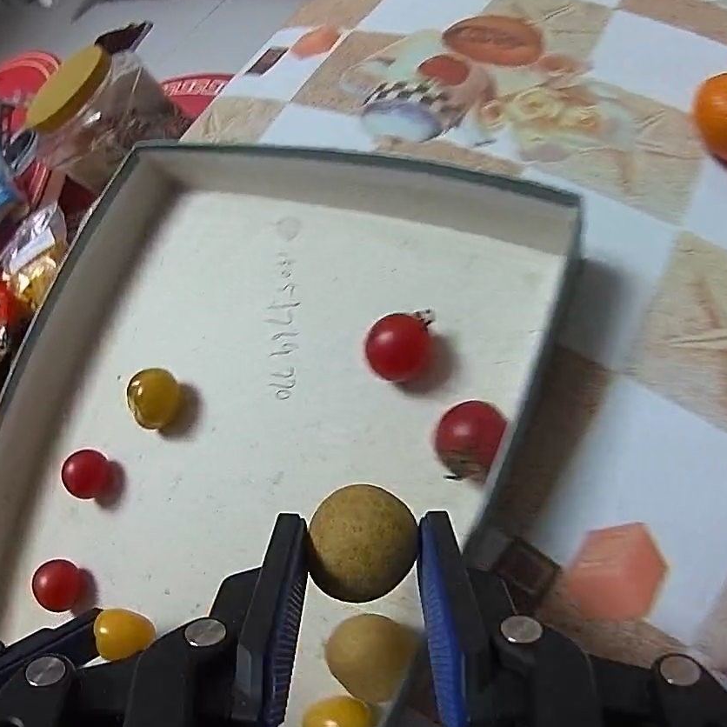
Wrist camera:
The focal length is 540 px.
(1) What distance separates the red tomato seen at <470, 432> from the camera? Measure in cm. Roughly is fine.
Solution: Roughly 15 cm.
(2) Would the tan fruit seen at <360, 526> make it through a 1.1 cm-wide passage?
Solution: no
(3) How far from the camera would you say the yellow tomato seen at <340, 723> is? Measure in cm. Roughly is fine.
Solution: Estimated at 14 cm.
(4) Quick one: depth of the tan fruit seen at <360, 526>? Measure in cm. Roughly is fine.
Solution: Somewhere near 11 cm.
